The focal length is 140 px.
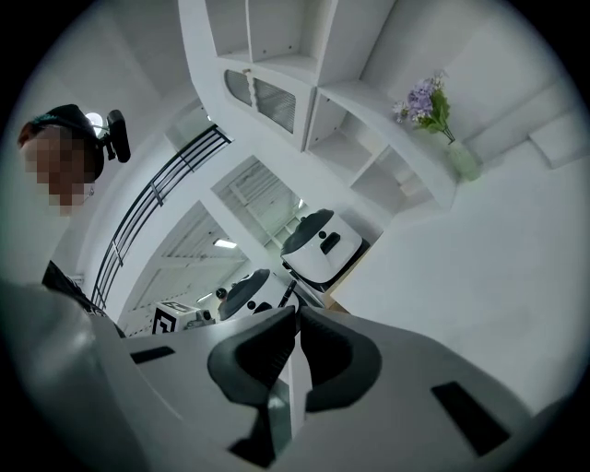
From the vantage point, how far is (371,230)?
43.39 inches

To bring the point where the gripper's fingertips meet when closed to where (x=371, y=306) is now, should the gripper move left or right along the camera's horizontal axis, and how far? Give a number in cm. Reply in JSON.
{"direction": "right", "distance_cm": 19.2}

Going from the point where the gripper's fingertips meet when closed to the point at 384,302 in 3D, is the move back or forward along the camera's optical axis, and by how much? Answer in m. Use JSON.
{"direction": "forward", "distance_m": 0.164}

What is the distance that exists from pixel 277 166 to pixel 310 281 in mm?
1413

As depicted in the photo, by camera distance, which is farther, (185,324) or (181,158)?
(181,158)

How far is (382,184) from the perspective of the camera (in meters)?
0.576

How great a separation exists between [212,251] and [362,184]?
13.086 ft

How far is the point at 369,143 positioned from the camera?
558 millimetres

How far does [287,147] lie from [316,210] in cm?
80.1

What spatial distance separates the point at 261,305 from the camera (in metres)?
0.862

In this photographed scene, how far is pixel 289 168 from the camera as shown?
1445 millimetres

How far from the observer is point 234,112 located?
1279 millimetres

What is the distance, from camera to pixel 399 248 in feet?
1.250

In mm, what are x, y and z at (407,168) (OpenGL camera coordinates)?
(504, 312, -496)

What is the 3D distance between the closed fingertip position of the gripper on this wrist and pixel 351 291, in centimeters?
39.1

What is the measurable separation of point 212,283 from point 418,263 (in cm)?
517.2

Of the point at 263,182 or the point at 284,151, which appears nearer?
the point at 284,151

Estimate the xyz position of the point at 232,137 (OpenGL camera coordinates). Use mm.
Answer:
(-1067, 1668, -1932)

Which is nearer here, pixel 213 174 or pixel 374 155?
pixel 374 155

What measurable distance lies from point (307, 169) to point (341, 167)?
722 mm

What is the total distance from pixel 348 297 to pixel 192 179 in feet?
8.027

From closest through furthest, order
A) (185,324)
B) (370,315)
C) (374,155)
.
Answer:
(185,324) < (370,315) < (374,155)

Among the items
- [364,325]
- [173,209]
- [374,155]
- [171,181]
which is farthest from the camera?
[171,181]

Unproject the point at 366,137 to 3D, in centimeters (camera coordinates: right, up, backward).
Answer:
(34.0, 47.9, -54.7)

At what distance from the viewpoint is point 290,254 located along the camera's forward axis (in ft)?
3.329

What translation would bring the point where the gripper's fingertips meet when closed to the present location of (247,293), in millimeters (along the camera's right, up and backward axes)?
(-319, -329, -760)

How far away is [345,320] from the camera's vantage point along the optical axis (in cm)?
7.7
